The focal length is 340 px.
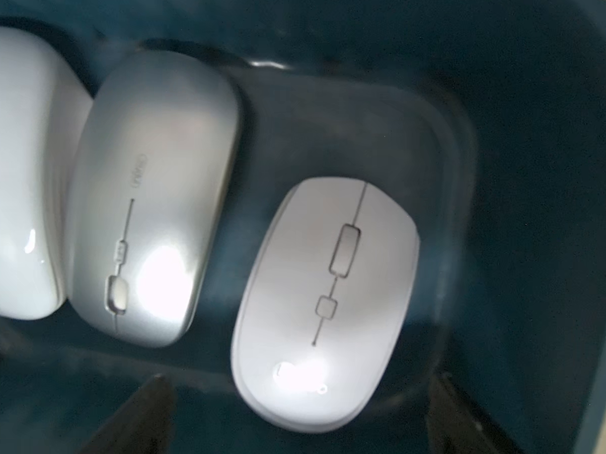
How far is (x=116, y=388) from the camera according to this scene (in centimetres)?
16.2

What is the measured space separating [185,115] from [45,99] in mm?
49

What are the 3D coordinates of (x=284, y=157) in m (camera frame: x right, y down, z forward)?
(-0.008, -0.027, 0.139)

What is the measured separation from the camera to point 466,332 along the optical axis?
145 millimetres

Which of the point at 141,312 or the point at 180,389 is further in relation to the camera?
the point at 180,389

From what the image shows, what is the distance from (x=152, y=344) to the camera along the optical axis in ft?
0.444

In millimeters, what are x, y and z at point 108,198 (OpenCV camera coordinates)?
(-69, -10, 120)

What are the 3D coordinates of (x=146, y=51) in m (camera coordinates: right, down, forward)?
(-0.057, -0.060, 0.121)

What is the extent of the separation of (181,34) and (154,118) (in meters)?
0.034

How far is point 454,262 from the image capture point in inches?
5.70

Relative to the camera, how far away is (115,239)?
0.122 m

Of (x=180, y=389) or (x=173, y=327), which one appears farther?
(x=180, y=389)

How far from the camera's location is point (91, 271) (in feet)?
0.411

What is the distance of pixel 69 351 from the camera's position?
0.165 meters

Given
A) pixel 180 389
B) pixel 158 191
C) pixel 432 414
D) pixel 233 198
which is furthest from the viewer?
pixel 180 389

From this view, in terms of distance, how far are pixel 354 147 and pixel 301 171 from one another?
0.077ft

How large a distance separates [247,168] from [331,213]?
44 mm

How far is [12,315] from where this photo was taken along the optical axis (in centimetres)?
13.9

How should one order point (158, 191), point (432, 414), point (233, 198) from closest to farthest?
1. point (432, 414)
2. point (158, 191)
3. point (233, 198)

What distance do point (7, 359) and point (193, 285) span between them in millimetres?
110

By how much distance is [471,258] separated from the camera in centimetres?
14.4

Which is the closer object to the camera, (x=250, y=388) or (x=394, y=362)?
(x=250, y=388)

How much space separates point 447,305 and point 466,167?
0.183ft
